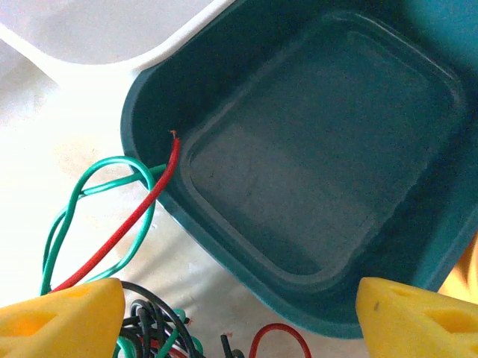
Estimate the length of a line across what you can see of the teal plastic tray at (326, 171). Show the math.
Actual size: about 16.0 cm
Edge pixels: (198, 35), (453, 264)
Size in pixels = sqrt((453 - 198)^2 + (264 - 35)^2) = 343 px
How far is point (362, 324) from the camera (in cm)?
9.1
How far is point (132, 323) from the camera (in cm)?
14.6
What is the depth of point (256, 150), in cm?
20.2
